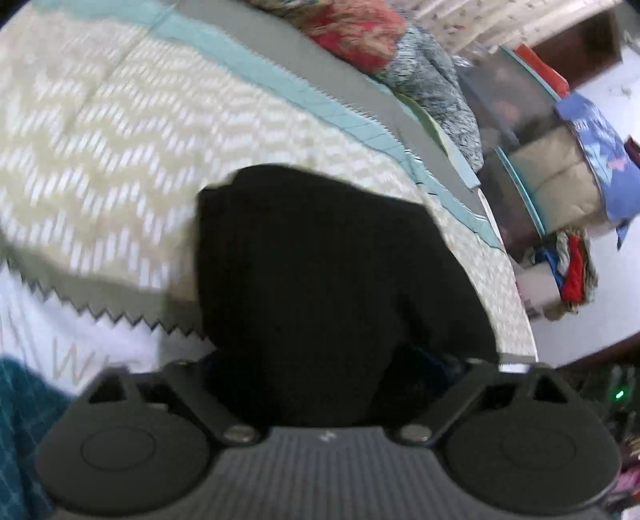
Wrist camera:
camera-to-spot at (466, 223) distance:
22.0 in
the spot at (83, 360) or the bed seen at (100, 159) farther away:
the bed seen at (100, 159)
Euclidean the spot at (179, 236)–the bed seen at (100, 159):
2.8 in
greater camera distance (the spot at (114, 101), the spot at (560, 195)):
the spot at (560, 195)
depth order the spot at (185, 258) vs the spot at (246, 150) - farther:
the spot at (246, 150)
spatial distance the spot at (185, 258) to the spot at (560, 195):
39.7 in
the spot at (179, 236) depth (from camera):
5.9 in
